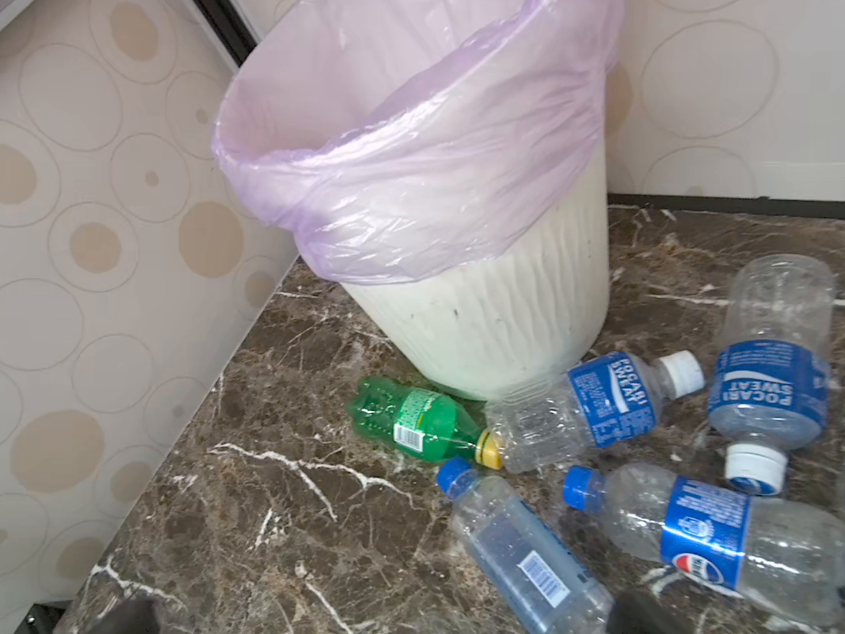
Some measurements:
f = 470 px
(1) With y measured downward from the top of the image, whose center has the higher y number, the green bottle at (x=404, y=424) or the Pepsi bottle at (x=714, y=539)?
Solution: the Pepsi bottle
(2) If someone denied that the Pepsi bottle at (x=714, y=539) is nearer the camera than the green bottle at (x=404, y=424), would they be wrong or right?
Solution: wrong
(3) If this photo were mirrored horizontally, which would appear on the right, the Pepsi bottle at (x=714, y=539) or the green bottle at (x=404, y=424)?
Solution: the green bottle
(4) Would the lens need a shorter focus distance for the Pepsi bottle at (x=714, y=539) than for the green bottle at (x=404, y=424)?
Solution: yes
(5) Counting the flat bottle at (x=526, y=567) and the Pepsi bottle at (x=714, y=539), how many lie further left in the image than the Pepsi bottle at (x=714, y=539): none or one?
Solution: one
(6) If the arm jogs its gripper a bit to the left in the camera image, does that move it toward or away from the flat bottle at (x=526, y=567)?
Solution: away from
